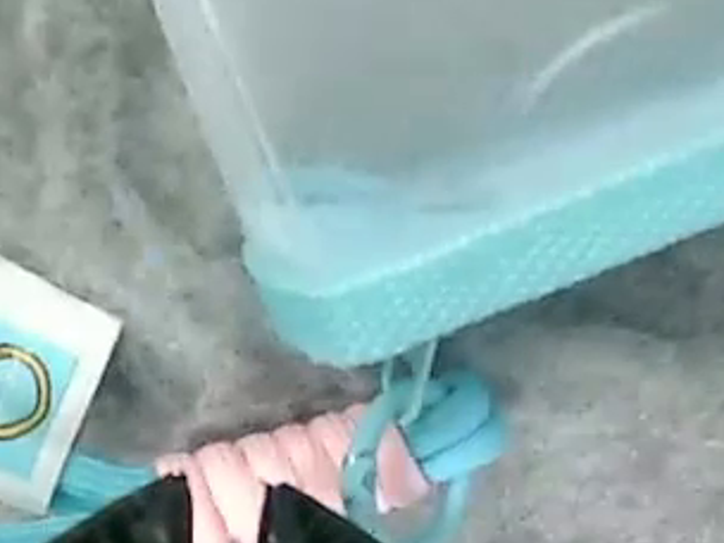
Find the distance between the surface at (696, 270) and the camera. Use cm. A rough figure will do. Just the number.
15
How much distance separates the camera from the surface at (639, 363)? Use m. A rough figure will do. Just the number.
0.16
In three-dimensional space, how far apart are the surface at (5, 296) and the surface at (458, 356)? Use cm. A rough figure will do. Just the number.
6
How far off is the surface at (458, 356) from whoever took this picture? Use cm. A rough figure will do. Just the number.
15
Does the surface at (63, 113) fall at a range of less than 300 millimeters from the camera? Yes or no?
yes
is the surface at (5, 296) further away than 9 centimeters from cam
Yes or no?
yes
